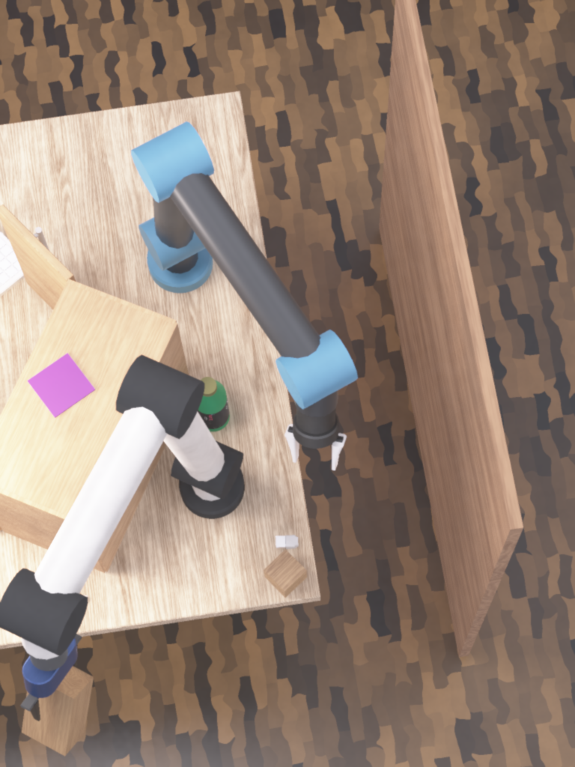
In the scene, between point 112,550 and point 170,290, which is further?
point 170,290

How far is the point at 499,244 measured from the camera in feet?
12.272

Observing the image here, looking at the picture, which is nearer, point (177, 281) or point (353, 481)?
point (177, 281)

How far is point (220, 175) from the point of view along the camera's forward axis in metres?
3.026

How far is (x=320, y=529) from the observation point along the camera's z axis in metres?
3.523

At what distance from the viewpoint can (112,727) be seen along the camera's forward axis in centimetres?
339.0

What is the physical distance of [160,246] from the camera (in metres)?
2.805

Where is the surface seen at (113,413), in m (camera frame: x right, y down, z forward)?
(-0.266, 0.046, 2.551)

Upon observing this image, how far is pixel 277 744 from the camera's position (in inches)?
132.72

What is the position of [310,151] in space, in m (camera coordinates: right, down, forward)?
(0.052, -0.532, 3.830)

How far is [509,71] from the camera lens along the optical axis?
12.767ft

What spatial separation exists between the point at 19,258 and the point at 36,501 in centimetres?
51.0

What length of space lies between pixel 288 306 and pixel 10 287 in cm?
66.2

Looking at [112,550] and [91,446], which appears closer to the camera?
[91,446]

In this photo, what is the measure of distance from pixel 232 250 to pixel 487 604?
87.9 cm

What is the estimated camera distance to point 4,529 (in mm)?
2785

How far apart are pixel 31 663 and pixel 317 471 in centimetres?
139.7
